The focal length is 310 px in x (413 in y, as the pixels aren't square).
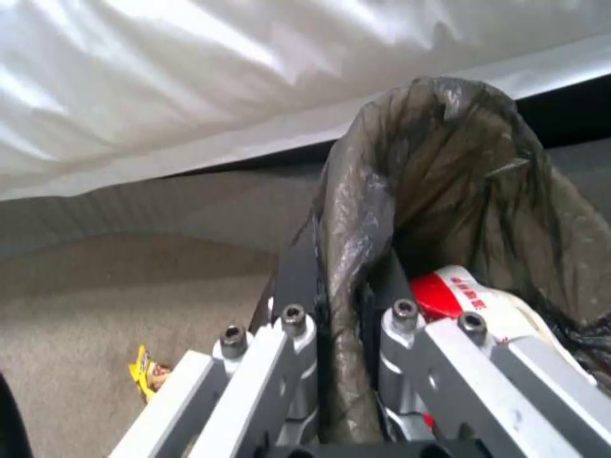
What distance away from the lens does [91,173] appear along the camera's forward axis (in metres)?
0.45

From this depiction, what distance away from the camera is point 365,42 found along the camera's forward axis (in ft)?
1.09

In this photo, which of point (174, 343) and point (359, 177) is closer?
point (359, 177)

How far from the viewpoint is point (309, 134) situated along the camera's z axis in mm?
405

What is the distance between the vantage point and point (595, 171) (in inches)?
19.73

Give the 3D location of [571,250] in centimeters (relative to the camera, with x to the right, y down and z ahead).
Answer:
(16.1, 0.9, 18.7)

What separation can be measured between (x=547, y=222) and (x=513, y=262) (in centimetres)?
2.6

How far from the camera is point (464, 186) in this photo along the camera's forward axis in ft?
0.62

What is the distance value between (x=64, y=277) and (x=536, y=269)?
0.87 m

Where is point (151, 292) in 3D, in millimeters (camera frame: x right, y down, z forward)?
(-335, 103, 675)

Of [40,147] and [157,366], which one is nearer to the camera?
[40,147]

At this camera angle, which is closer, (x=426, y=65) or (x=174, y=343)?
(x=426, y=65)

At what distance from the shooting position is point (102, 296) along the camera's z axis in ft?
2.23

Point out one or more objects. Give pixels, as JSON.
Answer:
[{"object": "red packet", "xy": [467, 294]}]

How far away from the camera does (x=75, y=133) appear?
15.99 inches

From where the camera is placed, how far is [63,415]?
1.843 feet

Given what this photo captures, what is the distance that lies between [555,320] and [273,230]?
48.9 cm

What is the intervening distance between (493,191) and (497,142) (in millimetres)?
29
